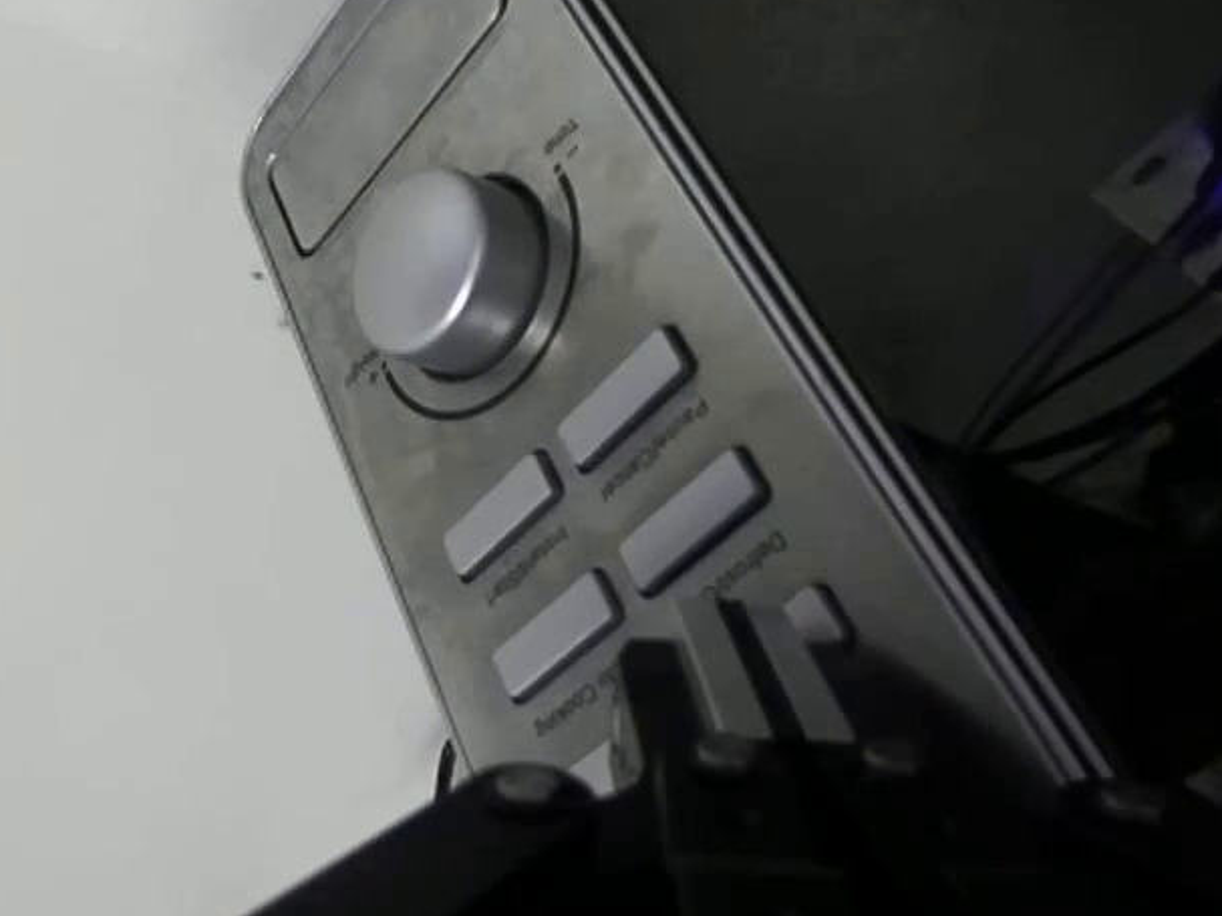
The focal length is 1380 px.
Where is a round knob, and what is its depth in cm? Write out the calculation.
Location: (447, 276)
Endpoints: (419, 371), (475, 175)
Apparent size = √((475 − 419)² + (371 − 175)²) = 204 px
Real size ≈ 3.0 cm
Distance = focal length × real size ÷ apparent size = 1380 × 3.0 ÷ 204 = 20.3 cm
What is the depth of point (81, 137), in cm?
27.8
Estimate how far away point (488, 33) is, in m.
0.225
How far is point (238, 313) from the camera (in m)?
0.334
